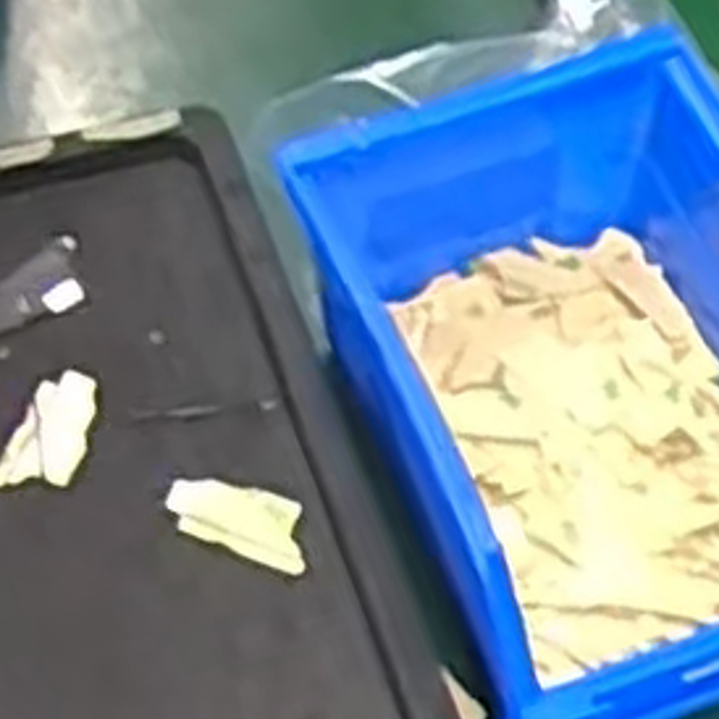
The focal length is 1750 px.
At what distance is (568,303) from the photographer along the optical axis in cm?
46.3

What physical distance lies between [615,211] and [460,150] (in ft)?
0.204

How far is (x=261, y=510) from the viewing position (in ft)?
1.404

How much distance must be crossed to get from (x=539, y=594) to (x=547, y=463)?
0.034 meters

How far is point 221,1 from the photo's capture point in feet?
1.898

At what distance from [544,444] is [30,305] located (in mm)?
141

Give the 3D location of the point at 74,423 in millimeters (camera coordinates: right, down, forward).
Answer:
(-73, 17, 443)

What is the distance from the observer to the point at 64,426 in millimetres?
442

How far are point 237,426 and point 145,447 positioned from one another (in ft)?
0.078

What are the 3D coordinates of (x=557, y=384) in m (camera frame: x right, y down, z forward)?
(0.049, 0.006, 0.444)

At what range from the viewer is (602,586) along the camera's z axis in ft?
1.357

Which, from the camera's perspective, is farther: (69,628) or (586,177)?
(586,177)

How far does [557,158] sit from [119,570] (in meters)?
0.153

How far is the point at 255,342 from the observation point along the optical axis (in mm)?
456

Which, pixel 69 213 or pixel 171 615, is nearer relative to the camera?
pixel 171 615

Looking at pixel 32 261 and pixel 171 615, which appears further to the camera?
pixel 32 261

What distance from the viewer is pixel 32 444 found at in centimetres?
43.7

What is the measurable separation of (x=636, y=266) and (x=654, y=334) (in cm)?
2.6

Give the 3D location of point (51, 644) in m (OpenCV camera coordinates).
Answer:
(-0.071, 0.066, 0.405)

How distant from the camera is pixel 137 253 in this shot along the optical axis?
1.562 ft

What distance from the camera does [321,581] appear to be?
42.5 centimetres
